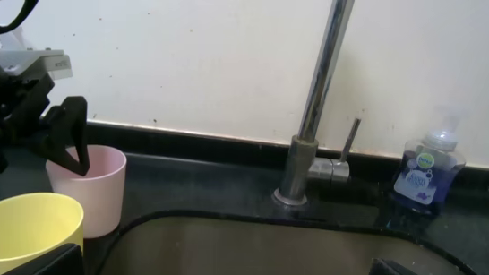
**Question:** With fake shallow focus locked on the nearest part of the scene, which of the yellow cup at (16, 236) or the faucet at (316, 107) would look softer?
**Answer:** The faucet

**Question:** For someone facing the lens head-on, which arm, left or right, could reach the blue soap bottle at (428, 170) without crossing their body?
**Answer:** Left

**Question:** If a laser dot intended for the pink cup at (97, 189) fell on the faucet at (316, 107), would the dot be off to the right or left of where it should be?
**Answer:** Right

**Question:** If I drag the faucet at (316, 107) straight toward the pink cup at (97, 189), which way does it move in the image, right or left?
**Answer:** Left

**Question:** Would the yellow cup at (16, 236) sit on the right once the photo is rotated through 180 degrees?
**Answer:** Yes

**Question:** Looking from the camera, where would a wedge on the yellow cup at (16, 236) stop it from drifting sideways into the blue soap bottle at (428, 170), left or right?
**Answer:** Right

